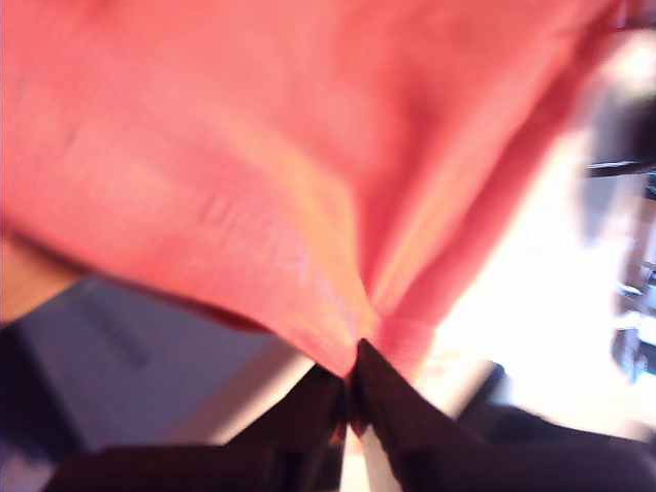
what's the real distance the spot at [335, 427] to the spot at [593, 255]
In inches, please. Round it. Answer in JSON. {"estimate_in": 17}
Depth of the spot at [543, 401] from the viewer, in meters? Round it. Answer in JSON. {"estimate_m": 0.47}
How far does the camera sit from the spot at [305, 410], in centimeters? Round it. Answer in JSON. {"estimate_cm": 9}
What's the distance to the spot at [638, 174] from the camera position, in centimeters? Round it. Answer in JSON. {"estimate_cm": 48}
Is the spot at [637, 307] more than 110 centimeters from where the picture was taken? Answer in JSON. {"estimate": true}
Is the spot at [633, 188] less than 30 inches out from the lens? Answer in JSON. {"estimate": true}
